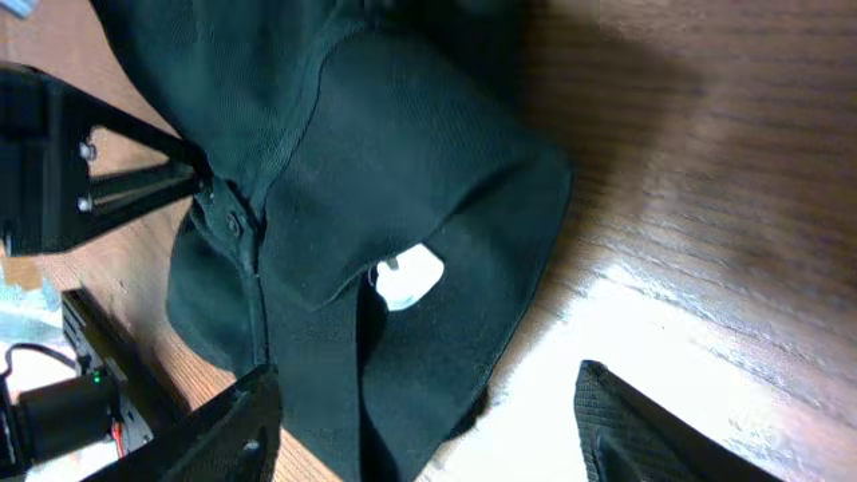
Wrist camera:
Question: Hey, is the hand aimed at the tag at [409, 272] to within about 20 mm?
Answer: yes

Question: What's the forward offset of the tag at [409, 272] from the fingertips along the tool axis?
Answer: 0.068 m

